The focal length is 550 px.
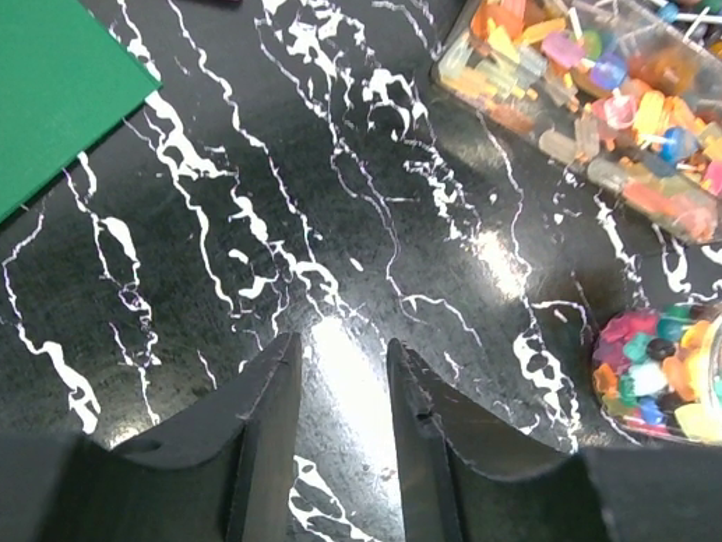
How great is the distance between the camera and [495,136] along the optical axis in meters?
0.362

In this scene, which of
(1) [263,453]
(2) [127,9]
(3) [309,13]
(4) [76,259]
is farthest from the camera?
(3) [309,13]

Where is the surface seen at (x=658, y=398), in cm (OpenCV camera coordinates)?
(17.1, 7.4, 31.2)

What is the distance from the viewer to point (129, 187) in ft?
0.988

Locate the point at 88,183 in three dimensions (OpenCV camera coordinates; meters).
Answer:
(-0.150, -0.048, 0.296)

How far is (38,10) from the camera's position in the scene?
292 mm

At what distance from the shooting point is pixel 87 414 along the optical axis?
0.925 ft

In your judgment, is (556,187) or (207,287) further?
(556,187)

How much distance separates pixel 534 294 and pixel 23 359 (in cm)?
30.1

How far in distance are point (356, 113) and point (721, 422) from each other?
0.263 metres

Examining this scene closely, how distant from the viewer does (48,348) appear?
0.281m

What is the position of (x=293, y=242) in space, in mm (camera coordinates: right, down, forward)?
(-39, -17, 320)

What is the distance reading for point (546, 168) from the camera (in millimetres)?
369

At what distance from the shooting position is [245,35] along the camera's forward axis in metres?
0.328

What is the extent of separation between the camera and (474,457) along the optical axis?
7.1cm

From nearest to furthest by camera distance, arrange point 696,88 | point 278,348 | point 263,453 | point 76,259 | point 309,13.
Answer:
point 263,453 < point 278,348 < point 76,259 < point 309,13 < point 696,88

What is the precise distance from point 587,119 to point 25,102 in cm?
34.2

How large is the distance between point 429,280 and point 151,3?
0.760 ft

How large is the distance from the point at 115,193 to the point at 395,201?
0.533 feet

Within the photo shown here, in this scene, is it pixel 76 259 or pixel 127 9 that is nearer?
pixel 76 259

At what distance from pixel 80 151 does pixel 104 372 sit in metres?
0.120

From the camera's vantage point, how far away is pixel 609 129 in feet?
1.211

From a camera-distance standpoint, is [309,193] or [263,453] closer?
[263,453]
